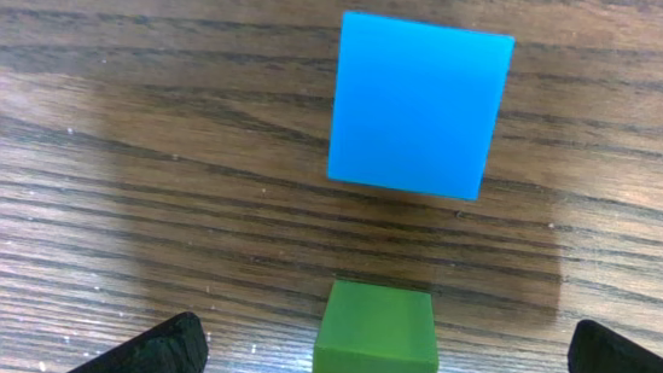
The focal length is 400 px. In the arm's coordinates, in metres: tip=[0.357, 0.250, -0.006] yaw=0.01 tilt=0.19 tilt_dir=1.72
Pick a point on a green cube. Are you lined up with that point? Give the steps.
Green cube: at (376, 350)
Spot straight below the gripper: (386, 337)
Error right in the image: about -0.001 m
Error up in the image: about 0.009 m (measured in the arm's xy plane; from this camera angle, the point appears below the landing spot)
Image right, in the arm's axes = (cos(yaw), sin(yaw)) = (cos(0.01), sin(0.01)) = (1.000, 0.010)
Image up, in the arm's axes = (-sin(yaw), cos(yaw)) = (-0.010, 1.000)
Move = error right * image right + error up * image up = -0.001 * (1.000, 0.010) + 0.009 * (-0.010, 1.000) = (-0.001, 0.009) m
Target = tip + move = (0.357, 0.250) + (-0.001, 0.009) = (0.356, 0.259) m
Distance to move = sqrt((-0.001)^2 + 0.009^2) = 0.009 m
Lined up (within 0.02 m)? 0.009 < 0.02, so yes
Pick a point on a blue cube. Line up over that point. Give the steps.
Blue cube: at (420, 104)
Spot straight below the gripper: (386, 337)
Error right in the image: about 0.006 m
Error up in the image: about 0.057 m
Image right, in the arm's axes = (cos(yaw), sin(yaw)) = (cos(0.01), sin(0.01)) = (1.000, 0.010)
Image up, in the arm's axes = (-sin(yaw), cos(yaw)) = (-0.010, 1.000)
Move = error right * image right + error up * image up = 0.006 * (1.000, 0.010) + 0.057 * (-0.010, 1.000) = (0.005, 0.057) m
Target = tip + move = (0.357, 0.250) + (0.005, 0.057) = (0.362, 0.307) m
Distance to move = sqrt(0.005^2 + 0.057^2) = 0.057 m
Lined up already (within 0.02 m)? 0.057 >= 0.02, so no
